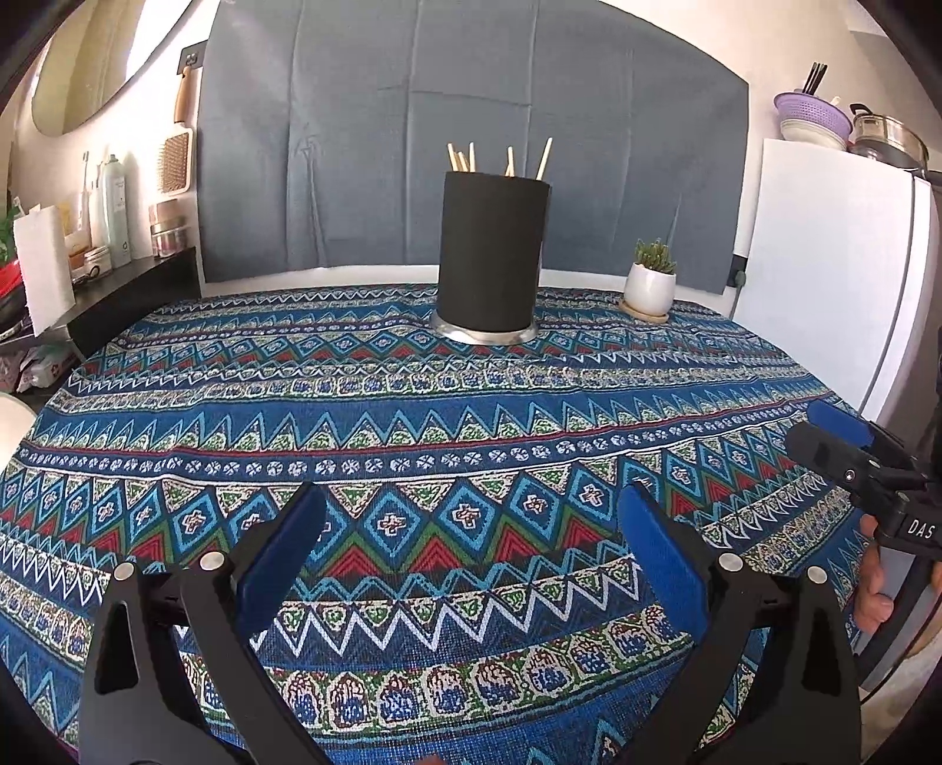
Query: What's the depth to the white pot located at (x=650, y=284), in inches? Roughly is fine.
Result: 18 in.
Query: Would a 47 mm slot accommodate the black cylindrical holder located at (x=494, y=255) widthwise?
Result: No.
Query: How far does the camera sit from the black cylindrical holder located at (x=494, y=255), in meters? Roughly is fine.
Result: 0.32 m.
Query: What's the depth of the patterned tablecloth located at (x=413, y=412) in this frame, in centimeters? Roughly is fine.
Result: 24 cm.
